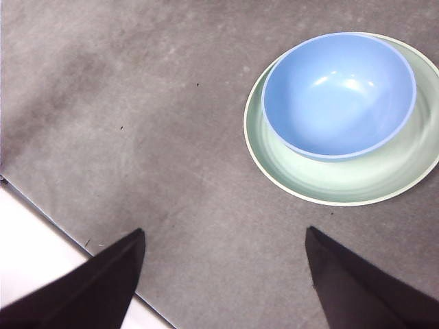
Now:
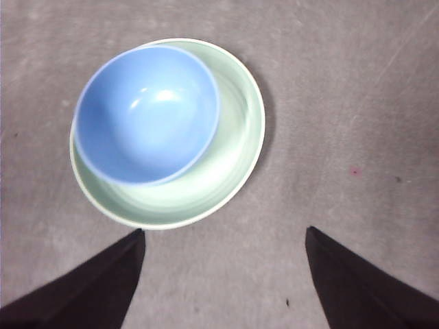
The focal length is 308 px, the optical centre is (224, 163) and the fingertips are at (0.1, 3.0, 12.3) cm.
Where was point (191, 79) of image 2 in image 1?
[387, 74]
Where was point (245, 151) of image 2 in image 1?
[413, 160]
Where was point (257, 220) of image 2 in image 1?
[403, 231]
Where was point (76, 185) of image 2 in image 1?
[236, 139]
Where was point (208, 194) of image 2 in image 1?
[357, 188]
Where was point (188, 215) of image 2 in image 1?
[330, 199]
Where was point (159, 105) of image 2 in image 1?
[337, 92]
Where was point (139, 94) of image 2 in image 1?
[325, 76]
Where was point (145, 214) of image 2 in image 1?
[290, 182]
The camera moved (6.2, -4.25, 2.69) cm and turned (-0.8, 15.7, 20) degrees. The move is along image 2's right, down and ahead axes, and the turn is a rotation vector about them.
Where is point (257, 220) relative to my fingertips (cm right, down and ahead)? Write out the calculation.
Match in image 1: (403, 231)
Lens distortion: small
Without the rotation = (403, 231) rotated by (0.8, -15.7, -20) degrees = (314, 175)
Parallax in x = 314 - 257 = 57 px
Pixels from centre = 314 - 224 = 90 px
Depth = (focal length * move right - pixels from centre * move ahead) / parallax = (308 * 6.2 - 90 * 2.69) / 57 = (1909.6 - 242.1) / 57 = 1667.5 / 57 = 29.3 cm
Right of the camera = (x - centre x) * depth / focal length = (257 - 224) * 29.3 / 308 = 3.1 cm
Down from the camera = (y - centre y) * depth / focal length = (220 - 163) * 29.3 / 308 = 5.4 cm
Offset = (right, down, depth) - fingertips = (3.1, 5.4, 29.3) - (0.1, 3.0, 12.3) = (3.0, 2.4, 17.0) cm
If I closed now, would that point be between the fingertips? no
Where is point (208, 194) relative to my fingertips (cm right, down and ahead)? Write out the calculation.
Match in image 1: (357, 188)
Lens distortion: small
Without the rotation = (357, 188) rotated by (0.8, -15.7, -20) degrees = (267, 153)
Parallax in x = 267 - 208 = 59 px
Pixels from centre = 267 - 224 = 43 px
Depth = (focal length * move right - pixels from centre * move ahead) / parallax = (308 * 6.2 - 43 * 2.69) / 59 = (1909.6 - 115.67) / 59 = 1793.93 / 59 = 30.4 cm
Right of the camera = (x - centre x) * depth / focal length = (208 - 224) * 30.4 / 308 = -1.6 cm
Down from the camera = (y - centre y) * depth / focal length = (194 - 163) * 30.4 / 308 = 3.1 cm
Offset = (right, down, depth) - fingertips = (-1.6, 3.1, 30.4) - (0.1, 3.0, 12.3) = (-1.7, 0.1, 18.1) cm
If I closed now, would that point be between the fingertips? no
